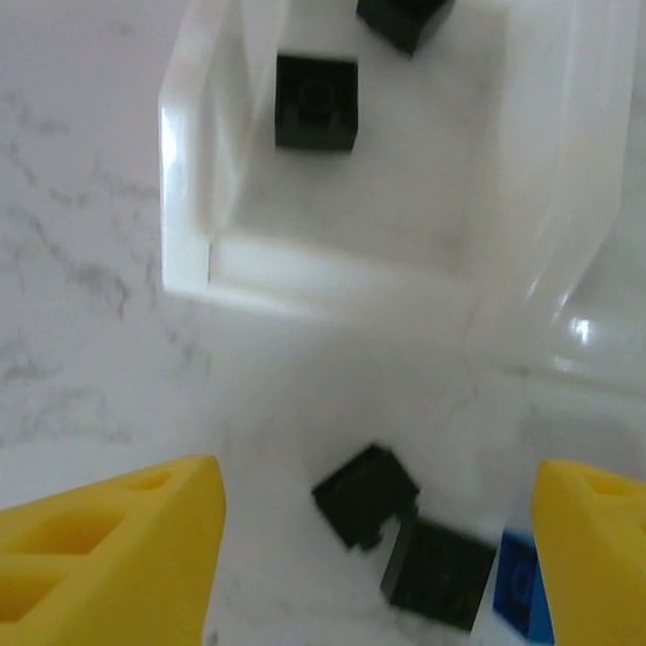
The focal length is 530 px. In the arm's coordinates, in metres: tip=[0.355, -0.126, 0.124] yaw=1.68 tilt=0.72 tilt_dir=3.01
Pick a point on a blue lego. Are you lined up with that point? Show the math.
Blue lego: at (520, 604)
Going straight down, the gripper lands at: (319, 448)
Error right in the image ≈ 0.073 m
Error up in the image ≈ -0.054 m
Image right, in the arm's axes = (cos(yaw), sin(yaw)) = (cos(1.68), sin(1.68)) = (-0.109, 0.994)
Image up, in the arm's axes = (-sin(yaw), cos(yaw)) = (-0.994, -0.109)
Move = error right · image right + error up · image up = 0.073 · (-0.109, 0.994) + (-0.054) · (-0.994, -0.109) = (0.046, 0.078) m
Target = tip + move = (0.355, -0.126) + (0.046, 0.078) = (0.401, -0.048) m
Distance to move = √(0.046² + 0.078²) = 0.091 m
Lined up (within 0.02 m)? 0.091 ≥ 0.02, so no
